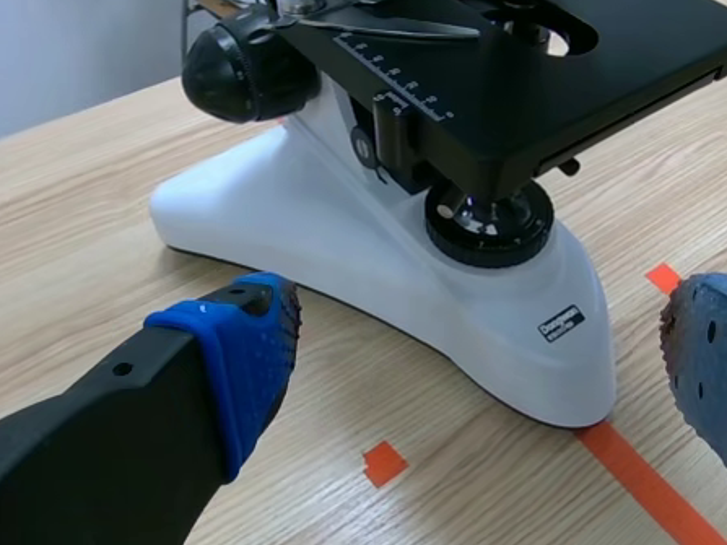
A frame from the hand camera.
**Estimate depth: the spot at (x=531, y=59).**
It's about 223 mm away.

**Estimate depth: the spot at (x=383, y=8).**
It's about 251 mm away.

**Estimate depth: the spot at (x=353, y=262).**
It's about 347 mm away.

